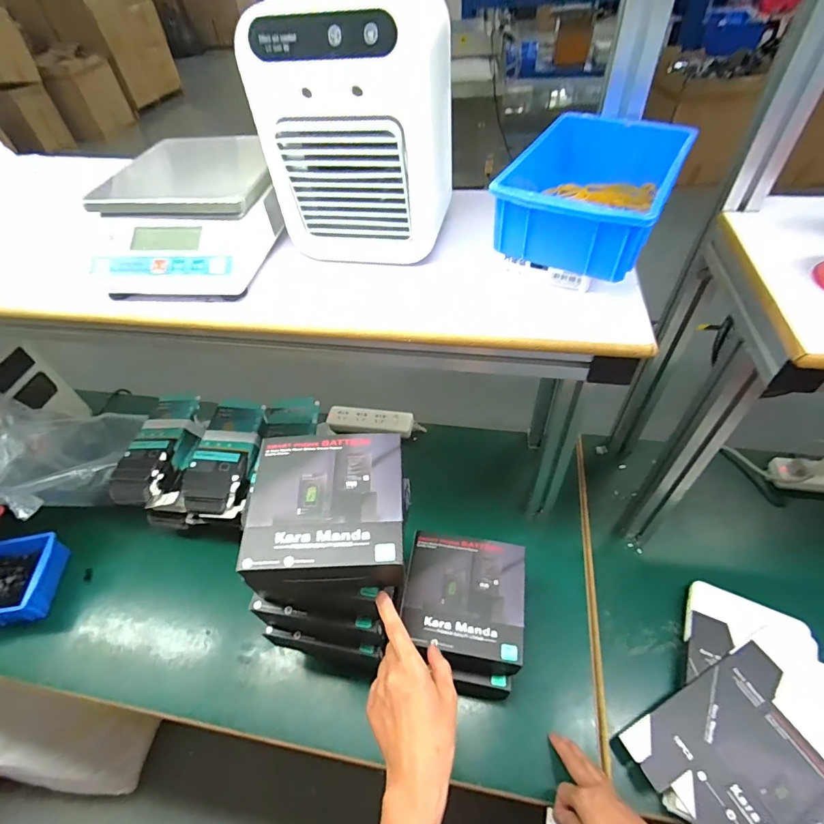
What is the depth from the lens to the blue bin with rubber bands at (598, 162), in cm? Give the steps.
Edges: (489, 185), (675, 183)
Real size parallel to the image plane ≈ 18.1 cm
Size in pixels = sqrt((675 - 489)^2 + (185 - 183)^2) = 186 px
Focal length ≈ 440 px
Distance from the camera = focal length * real size / size in pixels = 440 * 18.1 / 186 = 42.8 cm
